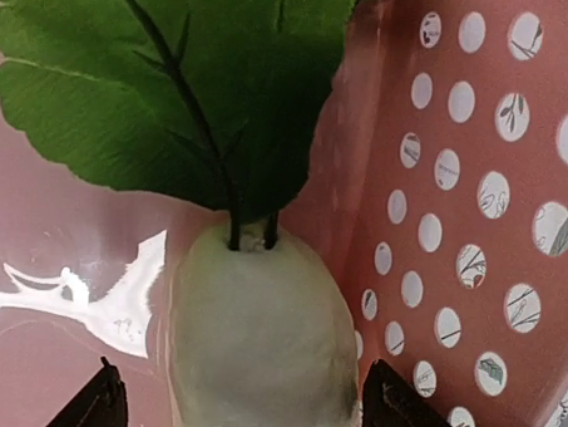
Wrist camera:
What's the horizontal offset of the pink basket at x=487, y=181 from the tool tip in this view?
I'd say 4.6 cm right.
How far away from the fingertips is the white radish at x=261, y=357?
It measures 1.8 cm.
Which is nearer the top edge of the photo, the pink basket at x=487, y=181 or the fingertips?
The pink basket at x=487, y=181 is nearer the top of the photo than the fingertips.
